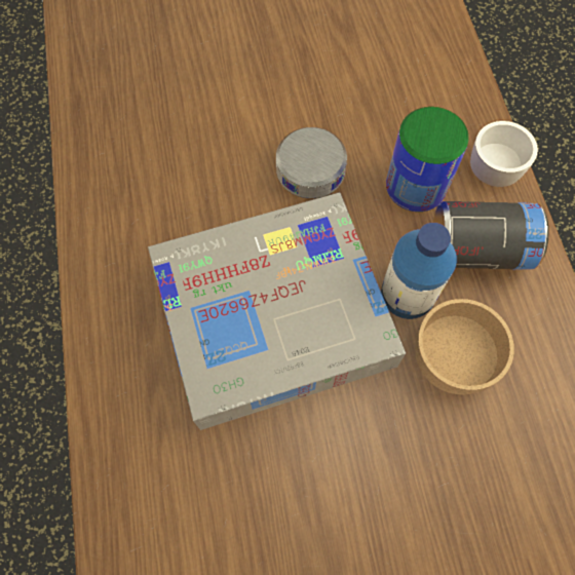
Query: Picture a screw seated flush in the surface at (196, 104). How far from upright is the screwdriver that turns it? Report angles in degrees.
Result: 0
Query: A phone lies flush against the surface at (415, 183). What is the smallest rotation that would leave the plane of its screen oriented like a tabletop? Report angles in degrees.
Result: 90
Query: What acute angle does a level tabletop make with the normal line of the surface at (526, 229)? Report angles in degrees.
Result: 74
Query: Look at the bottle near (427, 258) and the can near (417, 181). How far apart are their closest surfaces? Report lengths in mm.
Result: 74
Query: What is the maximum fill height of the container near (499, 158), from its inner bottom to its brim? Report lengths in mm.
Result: 35
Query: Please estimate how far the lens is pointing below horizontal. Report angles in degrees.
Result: 67
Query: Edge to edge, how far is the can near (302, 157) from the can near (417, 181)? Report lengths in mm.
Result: 51
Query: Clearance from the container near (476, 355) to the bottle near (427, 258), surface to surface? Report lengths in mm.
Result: 6
